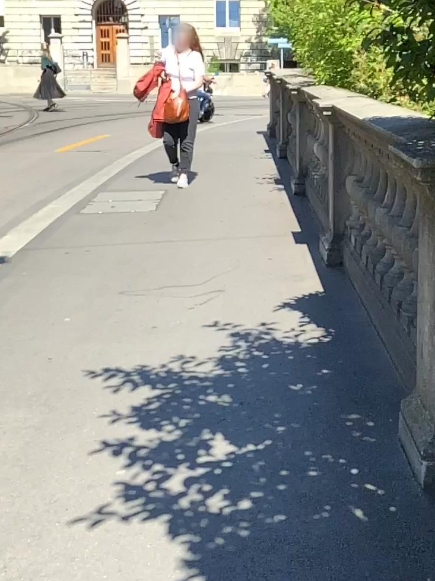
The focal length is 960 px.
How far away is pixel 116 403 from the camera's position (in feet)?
13.0

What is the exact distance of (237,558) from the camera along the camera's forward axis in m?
2.68

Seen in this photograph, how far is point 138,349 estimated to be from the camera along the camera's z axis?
15.1ft

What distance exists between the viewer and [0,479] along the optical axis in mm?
3326

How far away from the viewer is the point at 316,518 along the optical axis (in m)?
2.88

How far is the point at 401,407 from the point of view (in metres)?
3.35

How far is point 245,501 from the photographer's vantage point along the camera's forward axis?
3018mm
